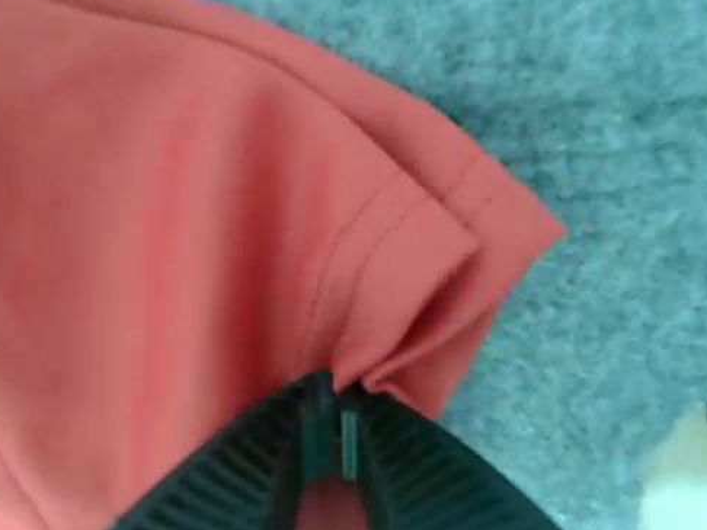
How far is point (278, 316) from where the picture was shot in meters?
0.12

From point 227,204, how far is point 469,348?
0.168ft

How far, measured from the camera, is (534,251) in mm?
116

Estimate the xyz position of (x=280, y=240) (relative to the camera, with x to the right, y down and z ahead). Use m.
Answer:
(-0.013, -0.004, 0.121)

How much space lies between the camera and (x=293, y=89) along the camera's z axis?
0.370ft

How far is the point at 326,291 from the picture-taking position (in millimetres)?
122

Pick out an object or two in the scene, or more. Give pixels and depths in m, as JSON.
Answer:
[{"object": "red shirt", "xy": [130, 222], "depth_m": 0.121}]

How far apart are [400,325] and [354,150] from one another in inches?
1.26

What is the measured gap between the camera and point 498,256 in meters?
0.12

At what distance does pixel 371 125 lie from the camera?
4.48 inches

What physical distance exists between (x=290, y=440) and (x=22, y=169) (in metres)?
0.07

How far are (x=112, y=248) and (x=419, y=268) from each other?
56 mm

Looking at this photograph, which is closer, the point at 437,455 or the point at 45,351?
the point at 437,455

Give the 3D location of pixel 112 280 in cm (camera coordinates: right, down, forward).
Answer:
(-4.5, 0.3, 12.4)

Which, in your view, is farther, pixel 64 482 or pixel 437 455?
pixel 64 482

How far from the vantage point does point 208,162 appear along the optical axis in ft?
0.37

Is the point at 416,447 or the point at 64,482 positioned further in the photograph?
the point at 64,482

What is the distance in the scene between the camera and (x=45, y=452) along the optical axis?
129 millimetres
